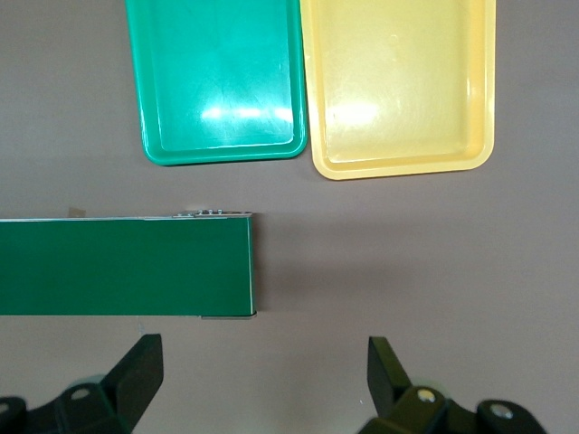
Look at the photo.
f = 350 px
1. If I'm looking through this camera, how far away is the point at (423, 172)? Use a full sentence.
The point at (423, 172) is at a depth of 52.3 cm.
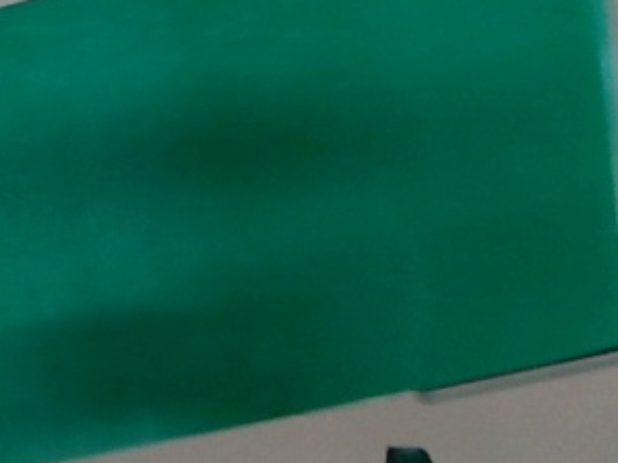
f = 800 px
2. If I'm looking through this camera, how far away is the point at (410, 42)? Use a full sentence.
The point at (410, 42) is at a depth of 24.0 cm.
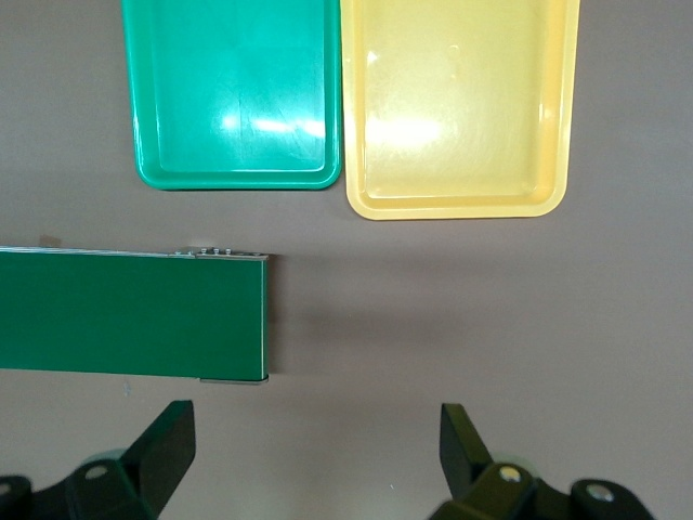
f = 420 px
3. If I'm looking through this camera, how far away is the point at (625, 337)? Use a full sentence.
The point at (625, 337) is at a depth of 55.8 cm.
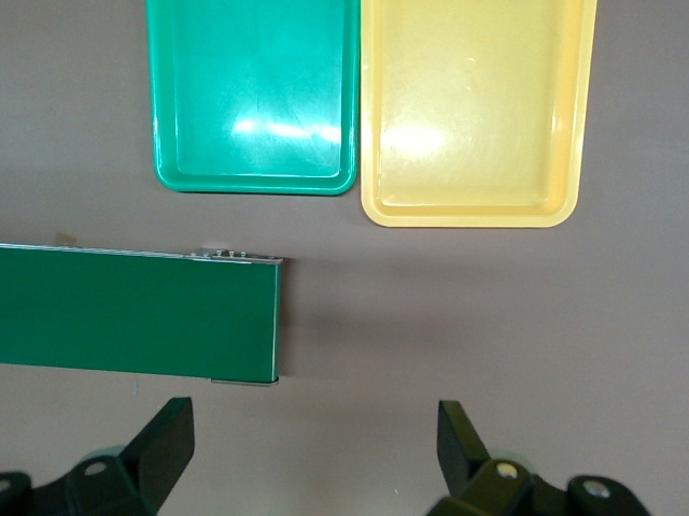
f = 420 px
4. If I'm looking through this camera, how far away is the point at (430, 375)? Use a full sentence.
The point at (430, 375) is at a depth of 57.7 cm.
